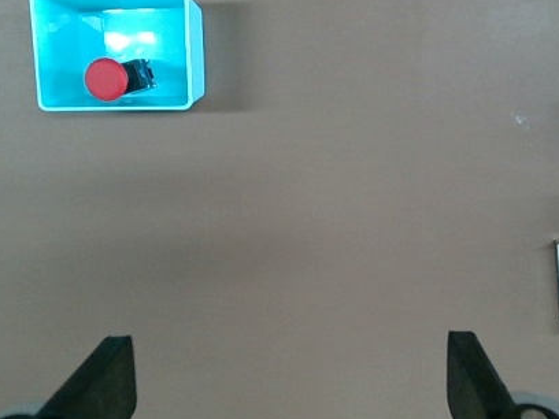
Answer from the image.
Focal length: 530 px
- If I crop the image to keep only what lies left of the gripper, will the button located at 106,78 still be in the crop?
- yes
- If this photo were printed and then turned round through a half circle, which side would the button located at 106,78 be on, left or right?
- right
